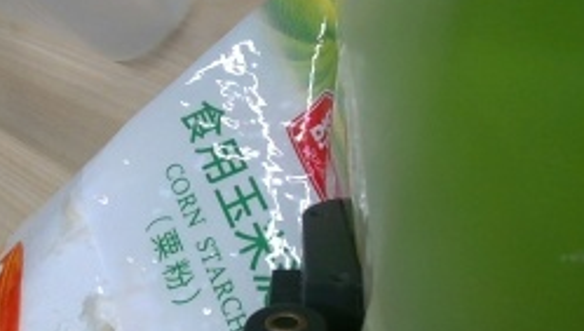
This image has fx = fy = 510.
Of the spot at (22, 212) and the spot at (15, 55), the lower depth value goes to the spot at (22, 212).
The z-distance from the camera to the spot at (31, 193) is 22.4 centimetres.
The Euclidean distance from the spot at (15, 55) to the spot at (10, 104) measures 3.3 centimetres.
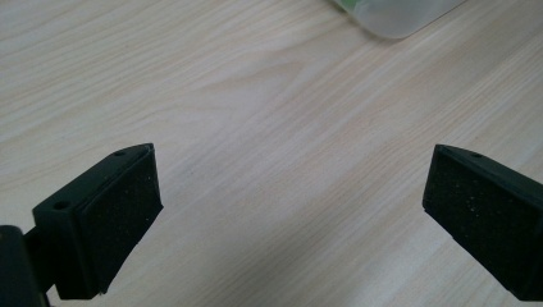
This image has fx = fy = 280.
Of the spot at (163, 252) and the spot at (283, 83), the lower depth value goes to the spot at (163, 252).
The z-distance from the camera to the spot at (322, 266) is 13.1 centimetres.
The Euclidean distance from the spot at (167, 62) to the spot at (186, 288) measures 13.5 centimetres.
